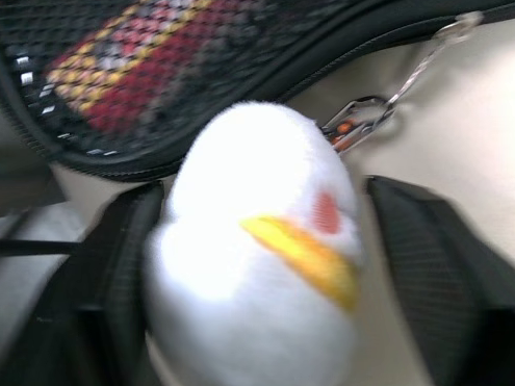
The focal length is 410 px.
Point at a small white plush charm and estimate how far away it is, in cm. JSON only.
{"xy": [254, 265], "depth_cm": 7.1}
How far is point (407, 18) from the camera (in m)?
0.110
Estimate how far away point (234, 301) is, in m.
0.070
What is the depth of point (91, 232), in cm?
8.1
